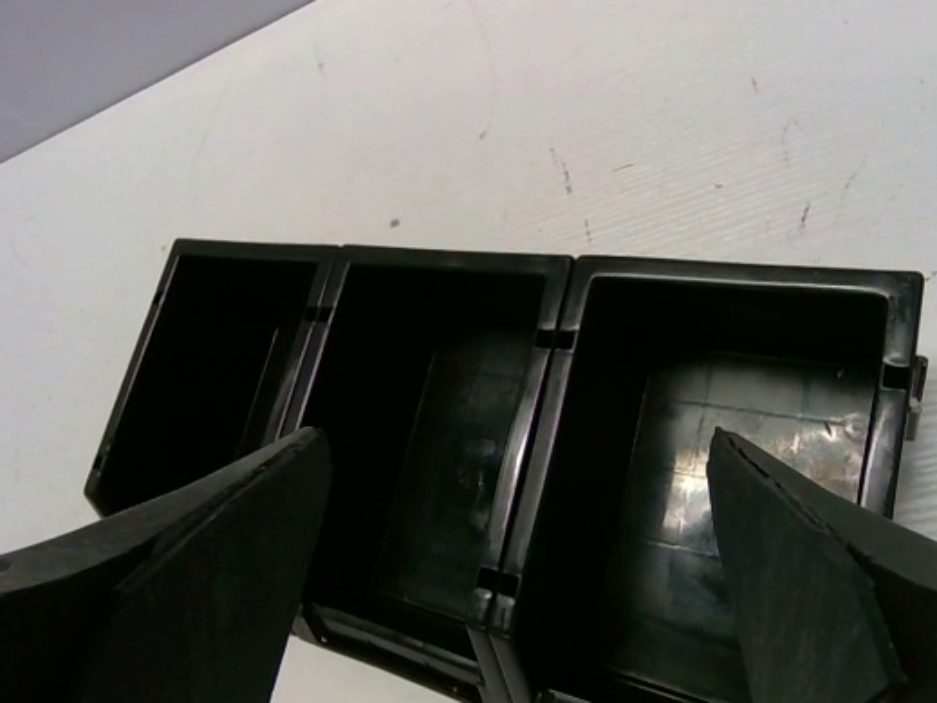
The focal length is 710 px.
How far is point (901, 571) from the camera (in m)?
0.076
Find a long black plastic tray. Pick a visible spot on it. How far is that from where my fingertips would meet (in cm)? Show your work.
Where the fingertips would meet: at (517, 447), depth ≈ 14.9 cm
Long black plastic tray: at (517, 557), depth ≈ 24.7 cm
Forward = object depth - fingertip depth = 24.7 - 14.9 = 9.8 cm
Right of the fingertips ≈ -0.4 cm
Down from the fingertips ≈ 4.9 cm
Distance = sqrt(forward^2 + right^2 + down^2) = sqrt(9.8^2 + (-0.4)^2 + 4.9^2) = 11.0 cm
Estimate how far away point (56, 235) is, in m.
0.578
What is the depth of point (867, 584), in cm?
7.7
